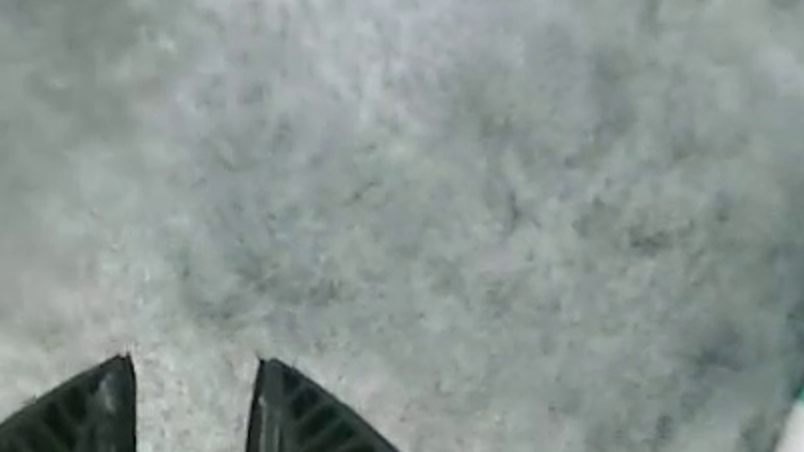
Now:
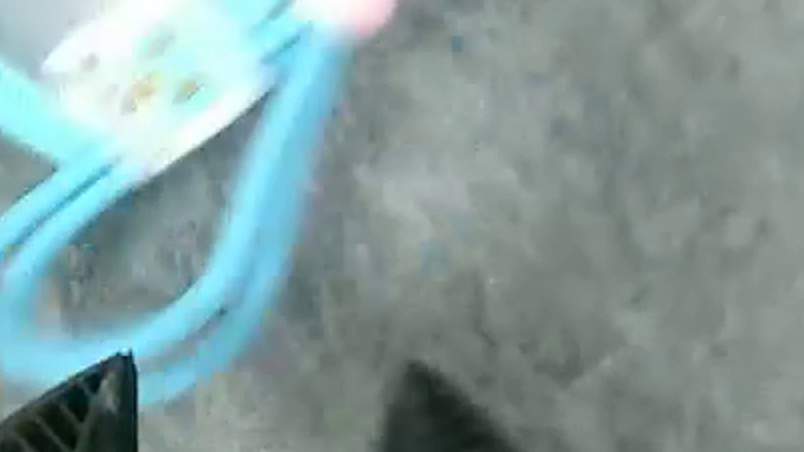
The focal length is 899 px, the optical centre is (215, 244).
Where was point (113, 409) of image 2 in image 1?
on the gripper
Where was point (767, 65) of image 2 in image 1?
out of view
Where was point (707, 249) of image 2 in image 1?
out of view
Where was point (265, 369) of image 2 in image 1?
out of view
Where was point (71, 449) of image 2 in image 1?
on the gripper
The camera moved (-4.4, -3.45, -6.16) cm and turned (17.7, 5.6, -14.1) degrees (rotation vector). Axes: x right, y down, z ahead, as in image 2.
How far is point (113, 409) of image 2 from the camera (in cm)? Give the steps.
In image 1: it moves with the camera, so can't triangulate
Depth by eye: about 11.9 cm
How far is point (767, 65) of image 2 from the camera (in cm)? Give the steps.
In image 1: out of view, so can't triangulate
Depth by eye: about 21.3 cm
